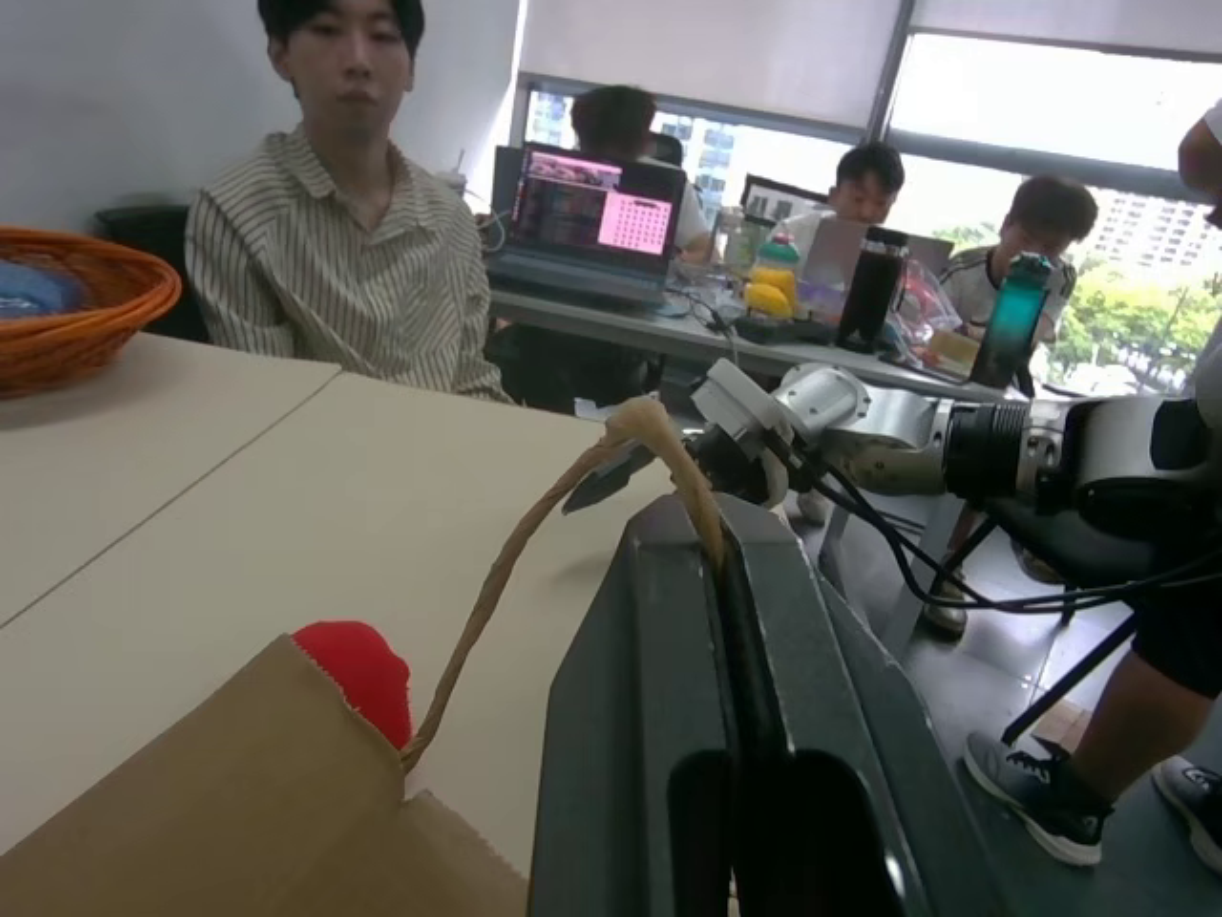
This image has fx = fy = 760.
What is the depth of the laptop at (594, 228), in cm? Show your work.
Actual size ≈ 28.7 cm
Endpoints: (511, 215), (673, 241)
Size in pixels = √((673 - 511)² + (241 - 215)²) = 164 px
Distance = focal length × actual size / size in pixels = 760 × 28.7 / 164 = 133.0 cm
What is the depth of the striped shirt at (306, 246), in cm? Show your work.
Actual size ≈ 36.8 cm
Endpoints: (190, 222), (487, 284)
Size in pixels = √((487 - 190)² + (284 - 222)²) = 303 px
Distance = focal length × actual size / size in pixels = 760 × 36.8 / 303 = 92.3 cm
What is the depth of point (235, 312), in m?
0.889
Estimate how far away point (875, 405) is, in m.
0.476
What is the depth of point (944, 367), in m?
1.288
